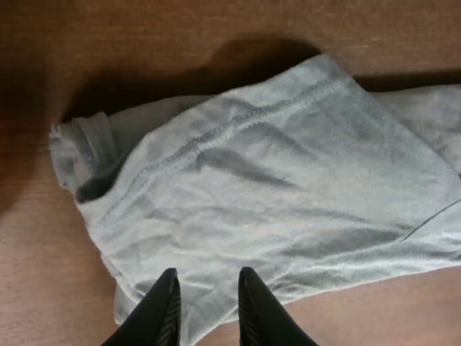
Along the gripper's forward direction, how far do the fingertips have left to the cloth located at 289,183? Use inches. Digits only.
4.0

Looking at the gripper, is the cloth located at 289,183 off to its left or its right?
right

